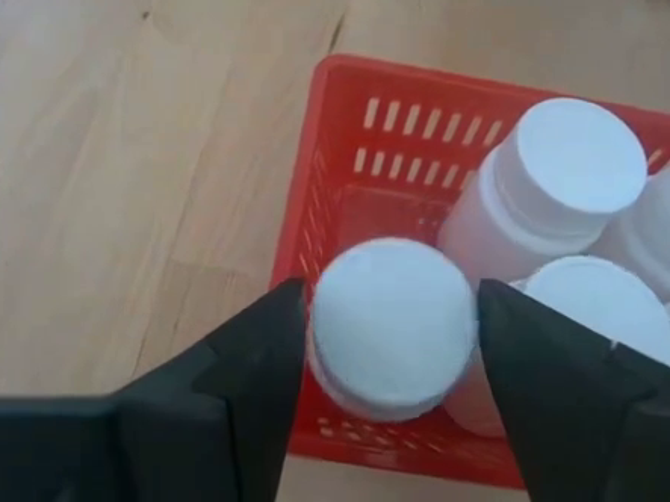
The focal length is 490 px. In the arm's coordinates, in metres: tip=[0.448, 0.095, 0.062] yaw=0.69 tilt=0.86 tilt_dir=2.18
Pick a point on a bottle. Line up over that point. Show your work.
Bottle: at (560, 177)
Going straight down, the gripper lands at: (392, 313)
Error right in the picture ≈ 0.047 m
Error up in the picture ≈ 0.038 m
Picture right, in the arm's axes = (cos(yaw), sin(yaw)) = (cos(0.69), sin(0.69)) = (0.771, 0.637)
Picture up, in the arm's axes = (-sin(yaw), cos(yaw)) = (-0.637, 0.771)
Move = error right * picture right + error up * picture up = 0.047 * (0.771, 0.637) + 0.038 * (-0.637, 0.771) = (0.012, 0.059) m
New position = tip + move = (0.448, 0.095) + (0.012, 0.059) = (0.460, 0.154) m
Distance to move = sqrt(0.012^2 + 0.059^2) = 0.060 m
Lined up before the move (within 0.02 m)? 0.060 >= 0.02, so no
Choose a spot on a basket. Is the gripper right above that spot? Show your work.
Basket: at (404, 126)
Going straight down, the gripper lands at: (392, 313)
Error right in the picture ≈ 0.012 m
Error up in the picture ≈ 0.076 m
Picture right, in the arm's axes = (cos(yaw), sin(yaw)) = (cos(0.69), sin(0.69)) = (0.771, 0.637)
Picture up, in the arm's axes = (-sin(yaw), cos(yaw)) = (-0.637, 0.771)
Move = error right * picture right + error up * picture up = 0.012 * (0.771, 0.637) + 0.076 * (-0.637, 0.771) = (-0.039, 0.066) m
New position = tip + move = (0.448, 0.095) + (-0.039, 0.066) = (0.409, 0.161) m
Distance to move = sqrt((-0.039)^2 + 0.066^2) = 0.077 m
Lined up (within 0.02 m)? 0.077 >= 0.02, so no
